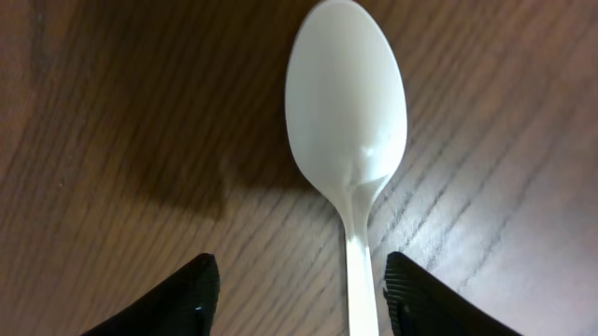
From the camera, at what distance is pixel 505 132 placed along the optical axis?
0.097m

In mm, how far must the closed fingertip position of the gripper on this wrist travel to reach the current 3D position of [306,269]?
24

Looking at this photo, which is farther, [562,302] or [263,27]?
[562,302]

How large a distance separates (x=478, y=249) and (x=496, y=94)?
5.6 centimetres

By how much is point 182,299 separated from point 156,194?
0.173 ft

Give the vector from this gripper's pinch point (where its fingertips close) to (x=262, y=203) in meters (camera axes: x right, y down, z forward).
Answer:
(-0.012, -0.022, 0.015)

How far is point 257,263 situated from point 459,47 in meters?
0.101

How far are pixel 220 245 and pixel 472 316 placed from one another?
3.39 inches

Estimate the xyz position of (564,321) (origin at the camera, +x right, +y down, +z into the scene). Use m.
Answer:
(0.107, 0.062, 0.120)

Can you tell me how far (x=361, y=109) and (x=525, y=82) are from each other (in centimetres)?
5.1

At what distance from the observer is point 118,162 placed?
0.353 feet

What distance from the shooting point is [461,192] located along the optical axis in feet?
0.343

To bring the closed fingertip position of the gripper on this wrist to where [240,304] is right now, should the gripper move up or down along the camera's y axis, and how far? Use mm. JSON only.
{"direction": "down", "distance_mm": 22}

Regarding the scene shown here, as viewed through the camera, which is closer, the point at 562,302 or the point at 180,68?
the point at 180,68

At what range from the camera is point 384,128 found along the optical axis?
97 mm

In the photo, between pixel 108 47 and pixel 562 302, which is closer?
pixel 108 47

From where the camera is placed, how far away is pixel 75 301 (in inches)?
5.08

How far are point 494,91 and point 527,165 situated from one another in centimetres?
2.9

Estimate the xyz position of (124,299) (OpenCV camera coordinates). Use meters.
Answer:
(-0.073, 0.056, 0.127)

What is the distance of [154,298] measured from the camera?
0.065 meters

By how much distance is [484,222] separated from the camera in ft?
0.353

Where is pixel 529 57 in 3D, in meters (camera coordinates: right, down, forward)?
(0.070, -0.033, 0.090)

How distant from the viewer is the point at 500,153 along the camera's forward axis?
0.326 feet

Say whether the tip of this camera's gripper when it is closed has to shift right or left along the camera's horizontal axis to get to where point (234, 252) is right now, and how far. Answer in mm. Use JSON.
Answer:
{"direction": "left", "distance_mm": 24}

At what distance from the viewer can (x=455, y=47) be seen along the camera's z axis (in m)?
0.090
